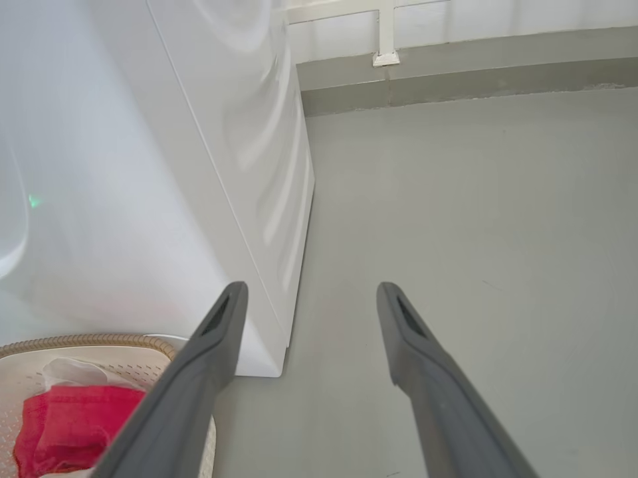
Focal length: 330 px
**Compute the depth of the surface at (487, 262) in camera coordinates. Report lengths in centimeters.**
~50.7 centimeters

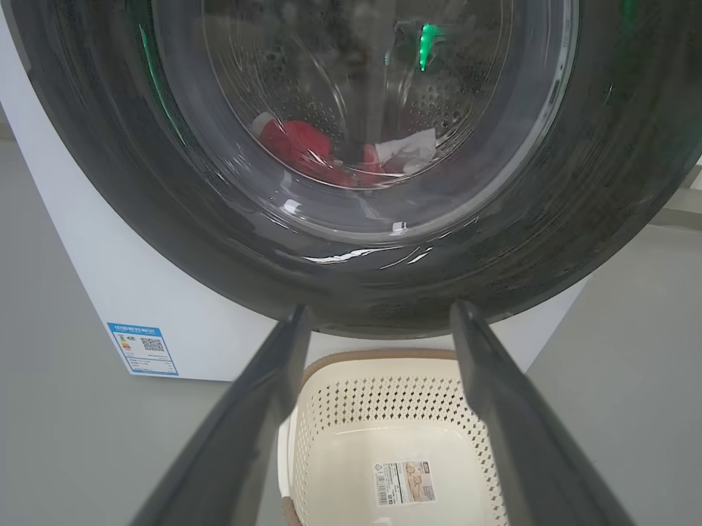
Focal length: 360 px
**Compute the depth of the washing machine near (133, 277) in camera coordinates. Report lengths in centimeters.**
~41.8 centimeters

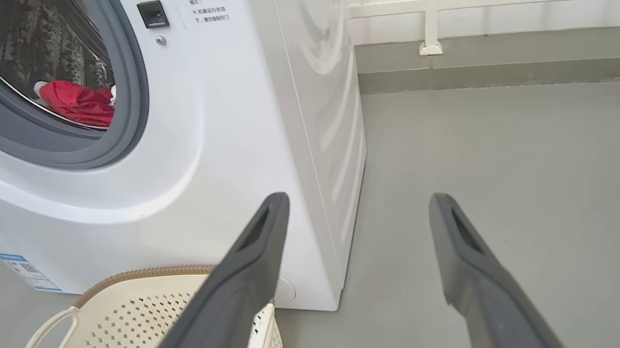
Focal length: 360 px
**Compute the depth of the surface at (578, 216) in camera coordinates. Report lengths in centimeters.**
~58.0 centimeters

